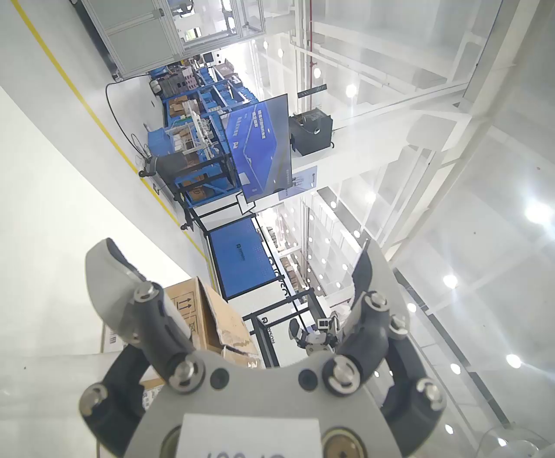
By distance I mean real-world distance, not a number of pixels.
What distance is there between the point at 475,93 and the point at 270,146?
359.0 cm

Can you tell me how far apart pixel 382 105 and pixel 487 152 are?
224.7 cm

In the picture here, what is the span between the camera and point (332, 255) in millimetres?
5666

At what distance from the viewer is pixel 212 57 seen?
4.71m

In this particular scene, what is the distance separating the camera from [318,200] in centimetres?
520.4

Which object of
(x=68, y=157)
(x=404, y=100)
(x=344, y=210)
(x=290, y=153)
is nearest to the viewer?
(x=68, y=157)

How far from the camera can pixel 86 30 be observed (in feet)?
6.53

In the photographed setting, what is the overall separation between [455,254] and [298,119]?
4.33 m

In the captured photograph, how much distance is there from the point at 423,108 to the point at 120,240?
16.862 feet

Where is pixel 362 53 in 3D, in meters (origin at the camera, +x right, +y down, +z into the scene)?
(1.905, -3.505, 3.858)

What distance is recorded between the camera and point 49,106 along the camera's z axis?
1211 mm

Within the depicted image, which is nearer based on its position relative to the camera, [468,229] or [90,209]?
[90,209]

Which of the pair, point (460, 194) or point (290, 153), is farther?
point (460, 194)

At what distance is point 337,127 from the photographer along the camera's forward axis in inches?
160.24

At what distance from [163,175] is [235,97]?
2.77 metres

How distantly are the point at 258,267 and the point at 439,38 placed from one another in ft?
15.39

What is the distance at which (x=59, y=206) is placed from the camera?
30.8 cm

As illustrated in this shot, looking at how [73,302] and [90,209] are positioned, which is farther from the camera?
[90,209]

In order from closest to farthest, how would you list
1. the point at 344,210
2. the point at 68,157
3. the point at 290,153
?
the point at 68,157 → the point at 290,153 → the point at 344,210

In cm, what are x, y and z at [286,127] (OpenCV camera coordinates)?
(26.8, -133.3, 260.3)

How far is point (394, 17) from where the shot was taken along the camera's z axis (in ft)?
10.21

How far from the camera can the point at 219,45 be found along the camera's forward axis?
2726 mm

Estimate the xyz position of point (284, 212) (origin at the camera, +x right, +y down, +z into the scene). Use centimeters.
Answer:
(46.1, -49.5, 506.8)
